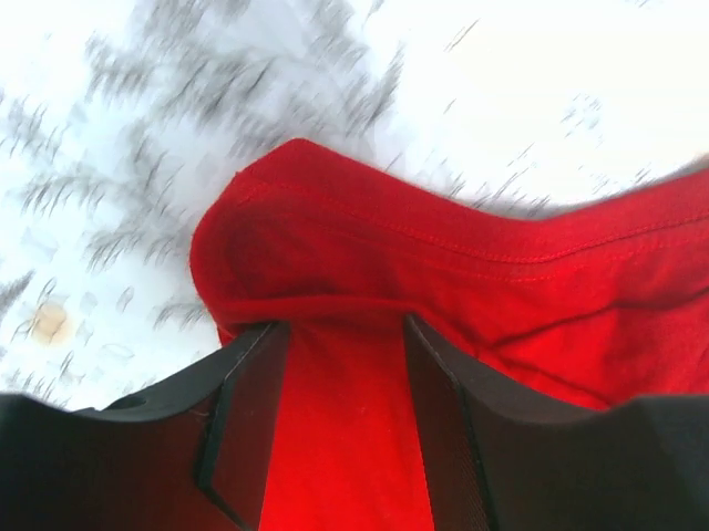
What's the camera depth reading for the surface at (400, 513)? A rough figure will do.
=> About 18 centimeters
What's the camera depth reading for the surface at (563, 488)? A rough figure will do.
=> About 5 centimeters
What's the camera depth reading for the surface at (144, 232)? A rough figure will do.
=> About 13 centimeters
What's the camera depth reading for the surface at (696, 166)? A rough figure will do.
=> About 14 centimeters
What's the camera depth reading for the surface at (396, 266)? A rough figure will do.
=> About 14 centimeters
